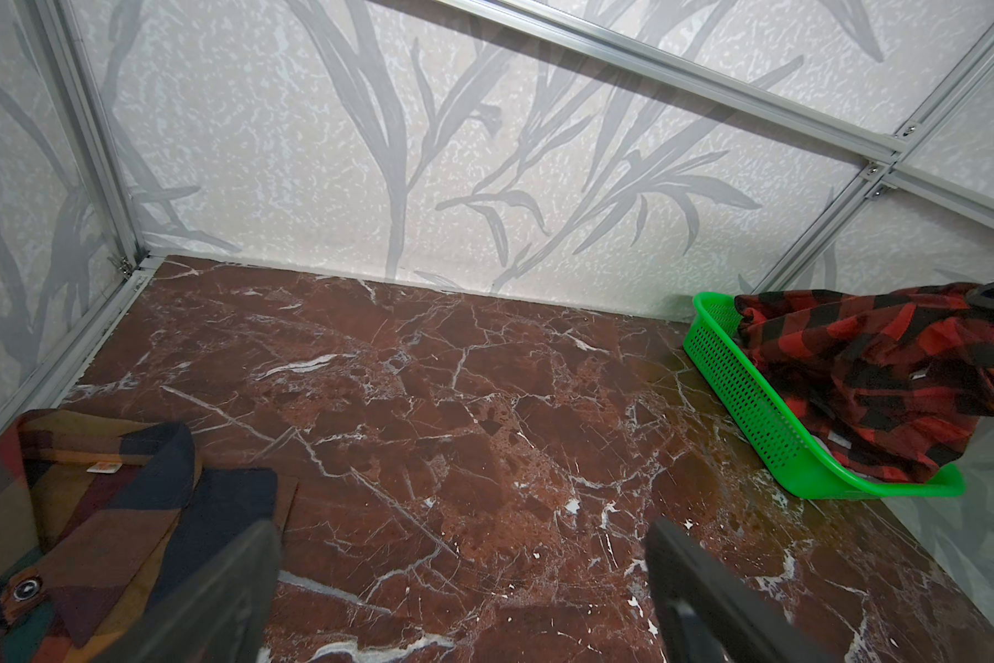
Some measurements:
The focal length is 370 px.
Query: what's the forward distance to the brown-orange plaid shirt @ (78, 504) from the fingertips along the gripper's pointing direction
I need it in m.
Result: 0.15
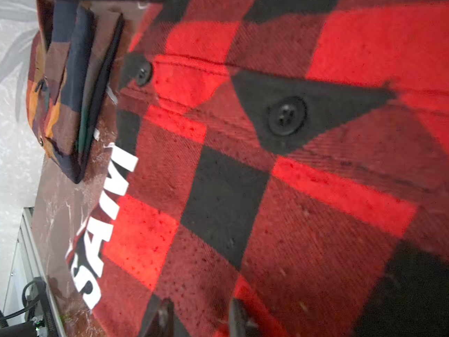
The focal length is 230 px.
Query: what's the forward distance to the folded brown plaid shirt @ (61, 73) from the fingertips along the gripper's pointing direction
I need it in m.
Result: 0.29
